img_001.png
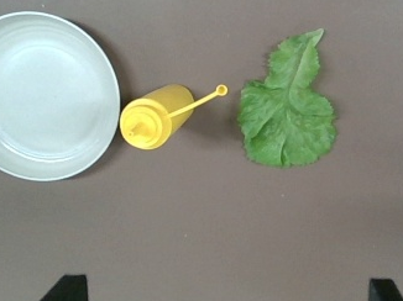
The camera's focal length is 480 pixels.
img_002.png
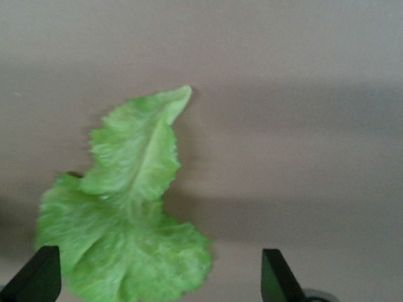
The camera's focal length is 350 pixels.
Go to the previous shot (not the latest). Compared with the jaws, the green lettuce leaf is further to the right in the image.
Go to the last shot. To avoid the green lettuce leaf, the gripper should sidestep right.
